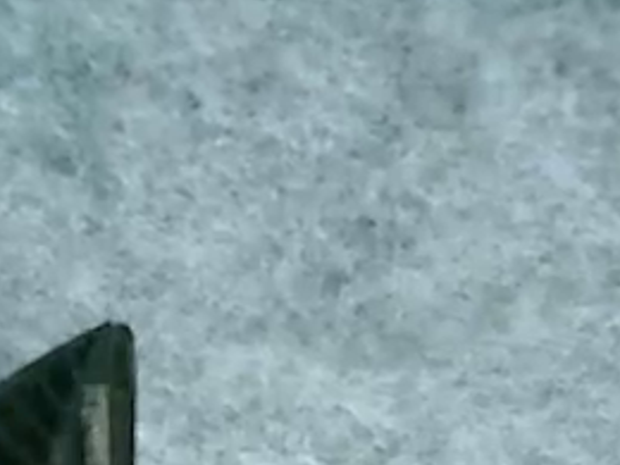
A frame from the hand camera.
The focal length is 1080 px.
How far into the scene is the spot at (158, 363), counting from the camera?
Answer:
Approximately 15.2cm
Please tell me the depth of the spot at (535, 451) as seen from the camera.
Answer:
Approximately 16.1cm
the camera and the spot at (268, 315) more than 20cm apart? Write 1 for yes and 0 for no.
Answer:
0
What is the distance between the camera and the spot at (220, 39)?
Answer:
Approximately 12.7cm
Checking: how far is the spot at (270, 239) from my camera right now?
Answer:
Approximately 14.1cm
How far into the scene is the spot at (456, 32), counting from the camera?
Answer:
Approximately 12.5cm
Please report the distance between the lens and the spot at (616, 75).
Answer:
Approximately 12.8cm
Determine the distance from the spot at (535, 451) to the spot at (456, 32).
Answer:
Approximately 6.7cm
